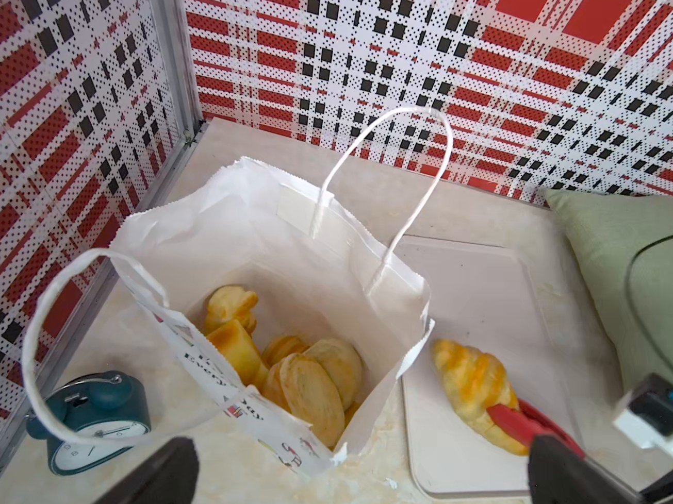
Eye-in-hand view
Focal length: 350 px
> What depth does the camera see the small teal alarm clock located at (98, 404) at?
about 0.331m
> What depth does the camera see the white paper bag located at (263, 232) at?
about 0.354m
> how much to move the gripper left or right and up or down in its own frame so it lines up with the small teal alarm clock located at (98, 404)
0.250m left, 0.179m down
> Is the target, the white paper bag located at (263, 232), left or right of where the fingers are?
left
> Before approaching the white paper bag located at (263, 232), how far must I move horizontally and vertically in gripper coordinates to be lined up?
0.098m left, 0.050m down
